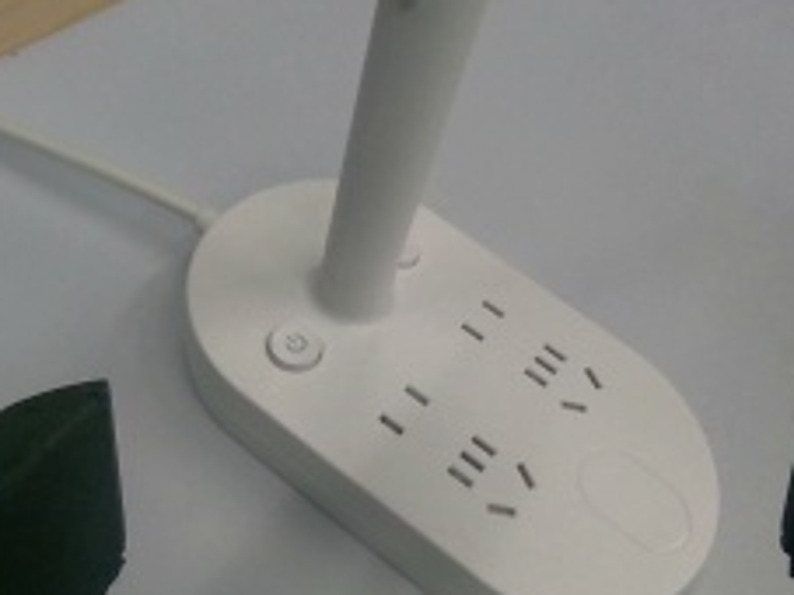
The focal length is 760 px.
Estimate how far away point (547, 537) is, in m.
0.21
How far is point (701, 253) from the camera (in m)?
0.33
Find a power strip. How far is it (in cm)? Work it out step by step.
Position in the image: (480, 432)
Edges: (217, 221), (681, 593)
Size in pixels = sqrt((681 - 217)^2 + (593 - 221)^2) = 595 px
Real size: about 17.6 cm
Distance = focal length * real size / size in pixels = 760 * 17.6 / 595 = 22.5 cm
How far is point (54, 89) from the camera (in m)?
0.30
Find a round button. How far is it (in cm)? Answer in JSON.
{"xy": [295, 348], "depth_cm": 22.0}
